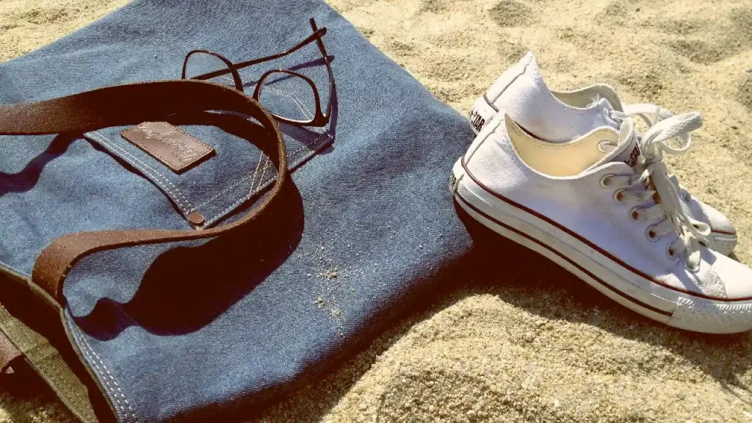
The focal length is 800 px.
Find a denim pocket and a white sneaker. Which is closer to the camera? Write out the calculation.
Denim pocket: at (215, 172), depth ~ 62.4 cm
White sneaker: at (578, 123), depth ~ 71.0 cm
Comparison: 62.4 < 71.0
Closer: denim pocket
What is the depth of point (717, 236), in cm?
70.1
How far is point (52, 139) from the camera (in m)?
0.658
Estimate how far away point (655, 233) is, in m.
0.643
